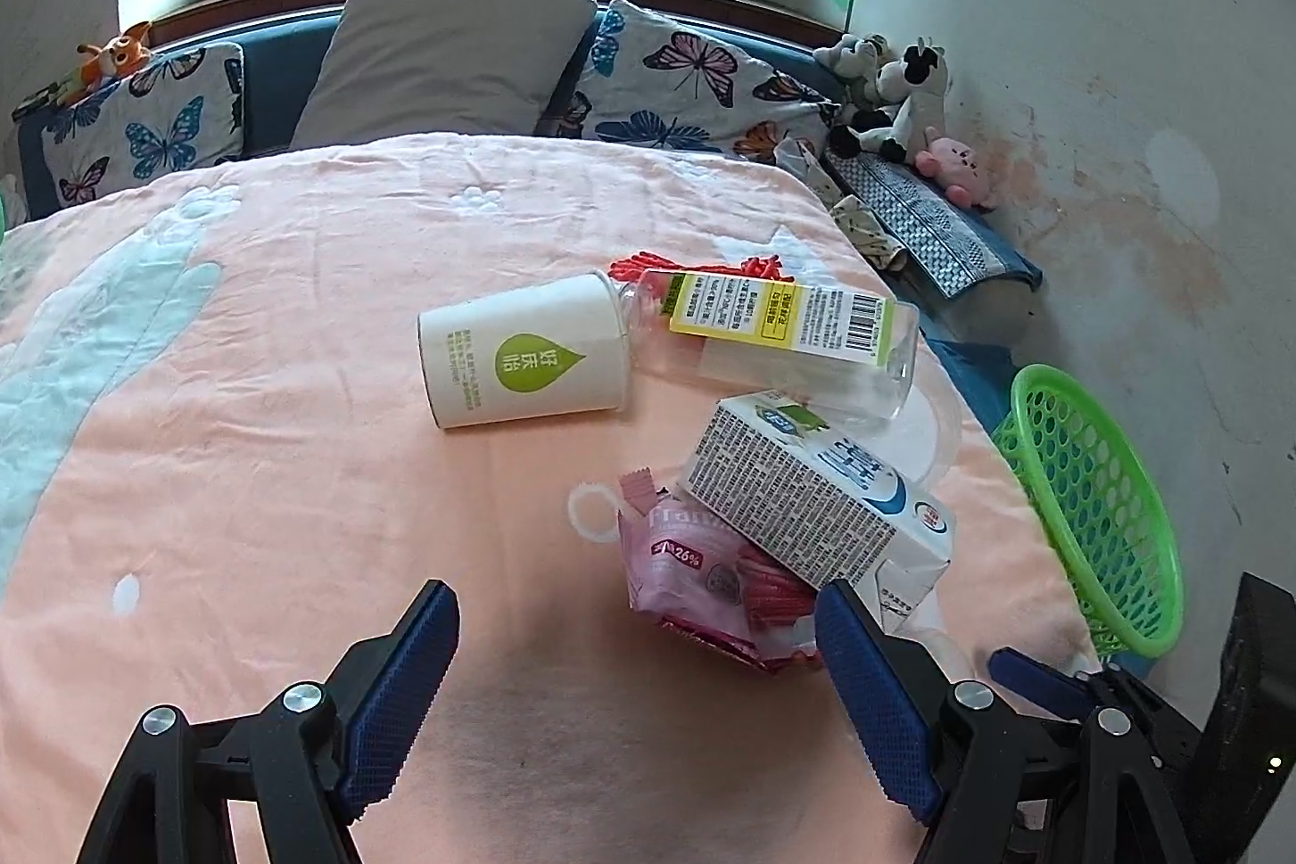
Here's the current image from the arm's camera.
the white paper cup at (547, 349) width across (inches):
2.1
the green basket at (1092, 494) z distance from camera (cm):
41.9
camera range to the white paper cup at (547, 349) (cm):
21.7
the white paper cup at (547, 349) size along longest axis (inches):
3.3
